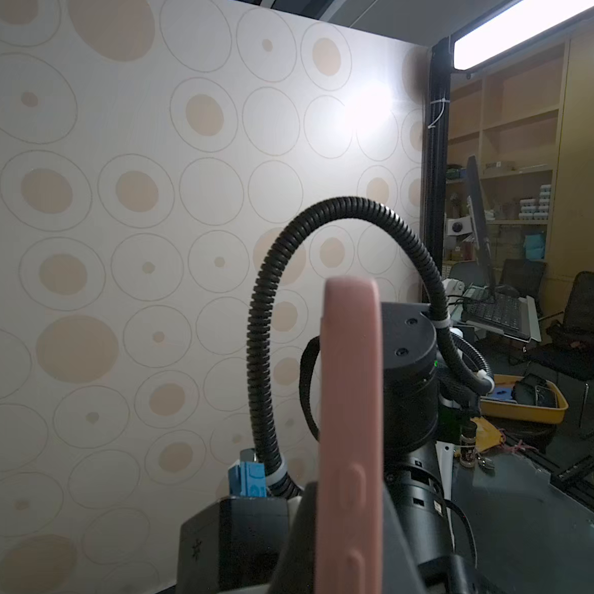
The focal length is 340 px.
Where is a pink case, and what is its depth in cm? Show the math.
Location: (350, 470)
Endpoints: (320, 441), (382, 442)
Apparent size = sqrt((382 - 320)**2 + (442 - 441)**2) = 62 px
Real size ~ 1.2 cm
Depth = focal length * real size / apparent size = 340 * 1.2 / 62 = 6.6 cm
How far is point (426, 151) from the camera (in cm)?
76.0
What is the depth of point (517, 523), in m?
0.73
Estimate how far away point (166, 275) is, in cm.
57.6
